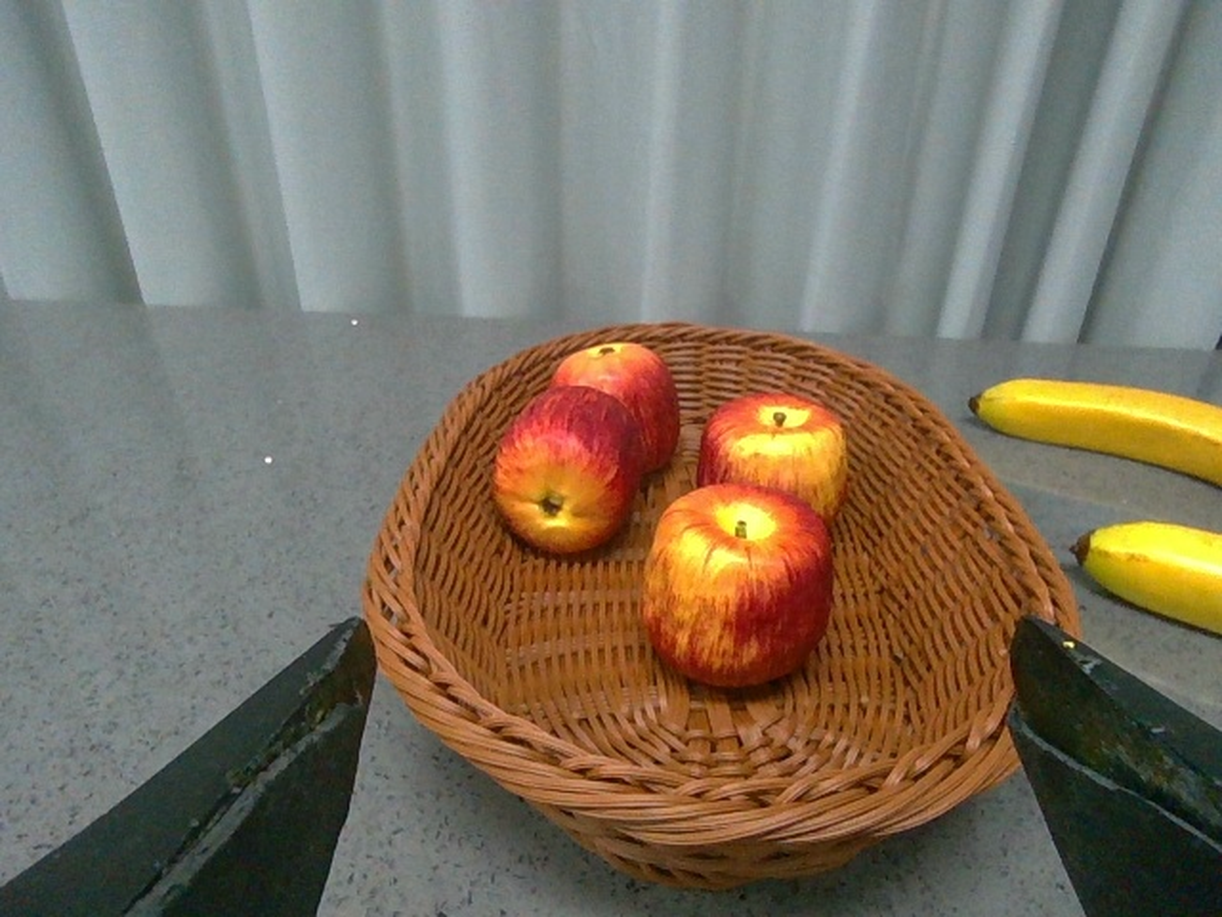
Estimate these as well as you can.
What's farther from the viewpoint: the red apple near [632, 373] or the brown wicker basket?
The red apple is the more distant one.
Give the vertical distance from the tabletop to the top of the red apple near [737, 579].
Its top is 7.7 cm up.
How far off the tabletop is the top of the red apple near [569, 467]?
Its top is 8.0 cm up.
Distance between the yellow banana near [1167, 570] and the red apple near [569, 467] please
~26.3 cm
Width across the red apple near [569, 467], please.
6.3 cm
